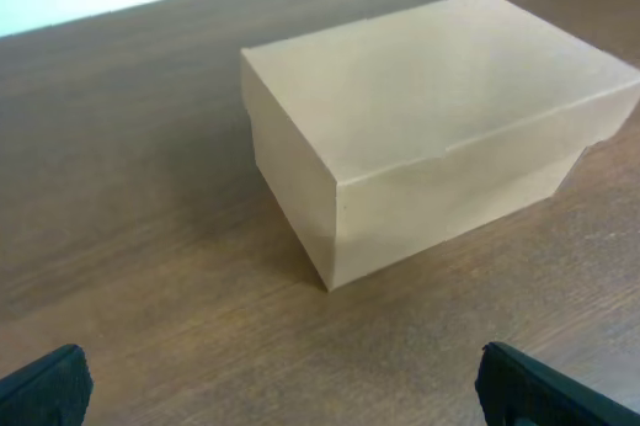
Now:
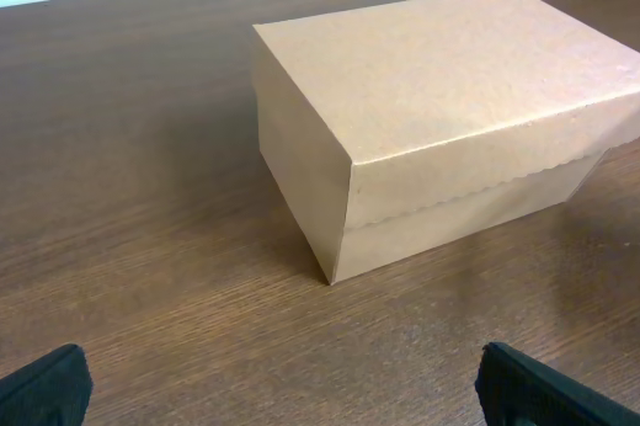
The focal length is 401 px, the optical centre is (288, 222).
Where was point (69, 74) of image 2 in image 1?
[71, 100]
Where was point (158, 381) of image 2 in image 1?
[172, 391]
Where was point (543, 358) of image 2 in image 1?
[534, 351]
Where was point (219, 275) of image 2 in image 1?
[224, 288]
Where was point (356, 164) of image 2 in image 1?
[340, 184]
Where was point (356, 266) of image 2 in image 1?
[351, 272]
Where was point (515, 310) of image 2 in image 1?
[504, 306]
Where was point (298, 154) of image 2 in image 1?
[290, 171]
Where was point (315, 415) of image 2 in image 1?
[319, 415]
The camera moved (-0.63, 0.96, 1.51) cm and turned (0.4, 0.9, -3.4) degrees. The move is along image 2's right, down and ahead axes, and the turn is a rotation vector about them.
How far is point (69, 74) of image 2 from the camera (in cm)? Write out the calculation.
Match in image 1: (71, 100)
Lens distortion: small
With the camera's turn undone = (71, 100) rotated by (-0.4, -0.9, 3.4) degrees = (71, 89)
Disparity in y = 89 - 74 = 15 px
Pixels from centre = 89 - 222 = -133 px
Depth = (focal length · move down - pixels from centre · move ahead) / disparity = (401 · 0.96 - (-133) · 1.51) / 15 = (384.96 - (-200.83)) / 15 = 585.79 / 15 = 39.1 cm
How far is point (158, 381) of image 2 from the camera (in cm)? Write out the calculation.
Match in image 1: (172, 391)
Lens distortion: small
With the camera's turn undone = (172, 391) rotated by (-0.4, -0.9, 3.4) degrees = (155, 388)
Disparity in y = 388 - 381 = 7 px, too small to triangulate
Depth by eye ≈ 20.8 cm
